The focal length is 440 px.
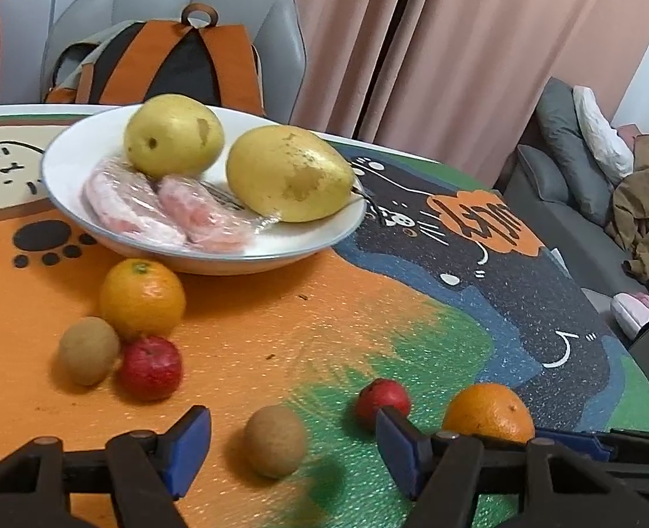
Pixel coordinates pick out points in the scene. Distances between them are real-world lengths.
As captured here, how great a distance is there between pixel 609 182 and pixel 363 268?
2.02m

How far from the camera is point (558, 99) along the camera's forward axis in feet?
6.06

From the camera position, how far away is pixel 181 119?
0.836 feet

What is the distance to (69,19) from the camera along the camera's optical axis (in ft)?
1.94

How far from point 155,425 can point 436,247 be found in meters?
0.27

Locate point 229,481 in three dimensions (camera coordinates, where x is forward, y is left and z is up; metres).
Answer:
(0.151, 0.036, -0.083)

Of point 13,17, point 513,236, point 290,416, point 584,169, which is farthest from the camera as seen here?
point 584,169

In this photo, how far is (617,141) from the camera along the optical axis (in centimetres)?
169.8

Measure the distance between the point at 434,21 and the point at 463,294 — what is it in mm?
1473

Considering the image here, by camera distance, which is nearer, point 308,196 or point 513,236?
point 308,196

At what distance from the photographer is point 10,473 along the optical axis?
0.07 metres

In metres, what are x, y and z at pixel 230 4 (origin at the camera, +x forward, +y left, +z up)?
(0.703, 0.165, 0.490)

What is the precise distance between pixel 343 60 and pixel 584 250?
1165 mm

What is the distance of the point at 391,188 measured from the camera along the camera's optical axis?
41.7 centimetres

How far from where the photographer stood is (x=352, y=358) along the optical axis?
0.23 meters

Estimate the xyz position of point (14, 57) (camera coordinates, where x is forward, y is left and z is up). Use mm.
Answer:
(733, 689, 501)

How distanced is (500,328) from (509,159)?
78.22 inches

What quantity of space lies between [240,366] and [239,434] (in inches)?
1.48

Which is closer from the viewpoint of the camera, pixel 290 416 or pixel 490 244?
pixel 290 416

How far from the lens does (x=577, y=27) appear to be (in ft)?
5.18

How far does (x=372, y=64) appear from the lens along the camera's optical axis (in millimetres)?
1470

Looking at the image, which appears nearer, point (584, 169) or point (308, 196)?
point (308, 196)

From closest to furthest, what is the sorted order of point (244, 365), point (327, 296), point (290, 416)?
point (290, 416)
point (244, 365)
point (327, 296)
